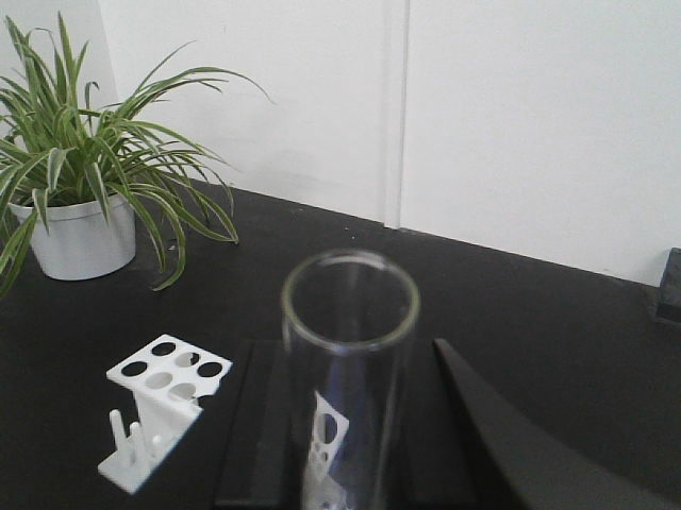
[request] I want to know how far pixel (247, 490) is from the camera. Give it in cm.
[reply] 7.4 centimetres
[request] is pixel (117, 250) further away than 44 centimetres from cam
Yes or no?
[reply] Yes
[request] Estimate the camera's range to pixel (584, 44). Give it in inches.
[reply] 28.3 inches
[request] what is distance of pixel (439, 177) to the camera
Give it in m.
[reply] 0.906 metres
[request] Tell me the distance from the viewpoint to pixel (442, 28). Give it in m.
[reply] 0.808 metres
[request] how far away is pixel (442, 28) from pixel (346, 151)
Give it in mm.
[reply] 278 millimetres
